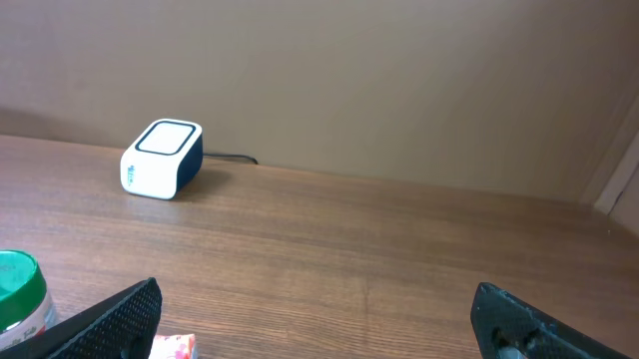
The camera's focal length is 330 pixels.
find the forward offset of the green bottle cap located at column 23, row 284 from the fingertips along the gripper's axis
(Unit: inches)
That'd be 3.6 inches.
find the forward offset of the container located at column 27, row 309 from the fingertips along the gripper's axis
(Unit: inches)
That'd be 3.4 inches.
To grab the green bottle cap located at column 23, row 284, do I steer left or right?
My answer: left.
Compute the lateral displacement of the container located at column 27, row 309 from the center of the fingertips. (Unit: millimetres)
Should be 194 millimetres to the left.
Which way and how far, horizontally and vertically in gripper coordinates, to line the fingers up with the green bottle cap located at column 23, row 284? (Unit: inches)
Move 7.7 inches to the left and 3.2 inches down.
